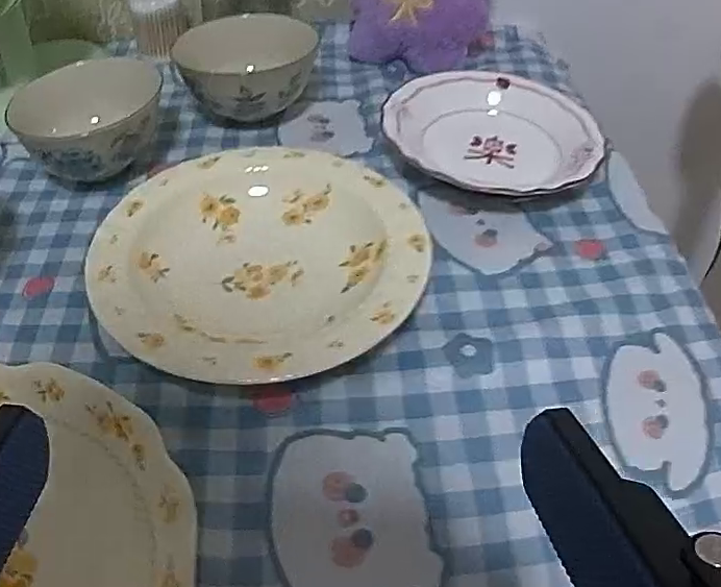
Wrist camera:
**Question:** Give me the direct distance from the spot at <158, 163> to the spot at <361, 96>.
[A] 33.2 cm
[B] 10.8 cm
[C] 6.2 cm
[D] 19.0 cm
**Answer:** D

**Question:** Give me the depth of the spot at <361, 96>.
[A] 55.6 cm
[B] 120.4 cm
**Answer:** A

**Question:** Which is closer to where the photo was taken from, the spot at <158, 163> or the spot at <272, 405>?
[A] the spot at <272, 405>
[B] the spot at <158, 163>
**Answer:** A

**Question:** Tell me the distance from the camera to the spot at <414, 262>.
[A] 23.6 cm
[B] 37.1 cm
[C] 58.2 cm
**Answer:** B

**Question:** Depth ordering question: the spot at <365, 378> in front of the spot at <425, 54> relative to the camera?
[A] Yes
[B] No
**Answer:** A

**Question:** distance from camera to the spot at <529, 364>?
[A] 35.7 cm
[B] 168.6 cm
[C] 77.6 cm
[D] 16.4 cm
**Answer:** A

